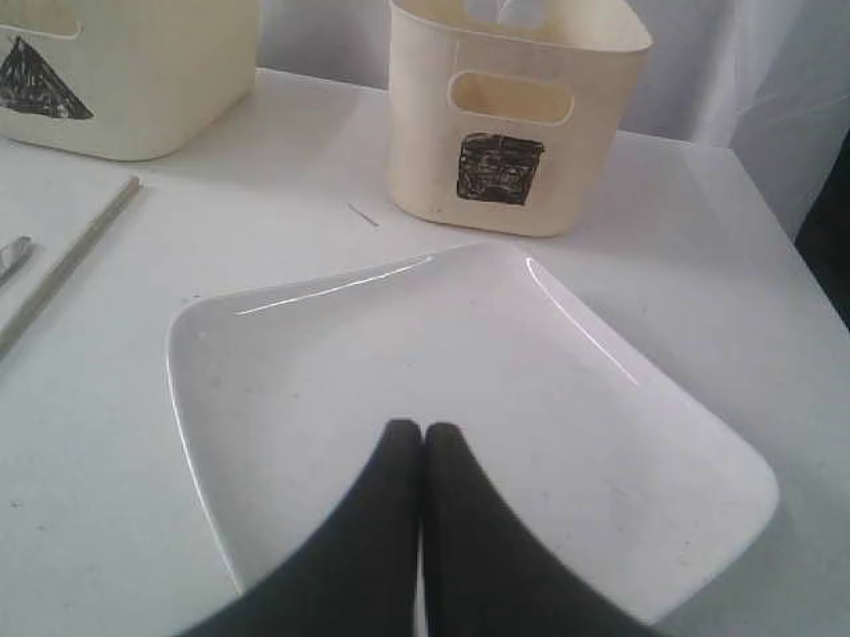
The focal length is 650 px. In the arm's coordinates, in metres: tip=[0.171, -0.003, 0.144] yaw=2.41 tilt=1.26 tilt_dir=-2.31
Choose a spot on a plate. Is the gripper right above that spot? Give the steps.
Plate: pixel (464, 344)
Spot straight below the gripper: below the picture
Offset right in the picture ≈ 0.034 m
Offset up in the picture ≈ 0.206 m
Picture right, in the arm's axes = (cos(yaw), sin(yaw)) = (cos(2.41), sin(2.41)) = (-0.744, 0.668)
Picture up, in the arm's axes = (-sin(yaw), cos(yaw)) = (-0.668, -0.744)
Move = offset right × picture right + offset up × picture up = 0.034 × (-0.744, 0.668) + 0.206 × (-0.668, -0.744) = (-0.163, -0.131) m
New position = tip + move = (0.171, -0.003) + (-0.163, -0.131) = (0.008, -0.134) m
Length of the move = √((-0.163)² + (-0.131)²) = 0.209 m
Lined up (within 0.02 m)? 0.209 ≥ 0.02, so no
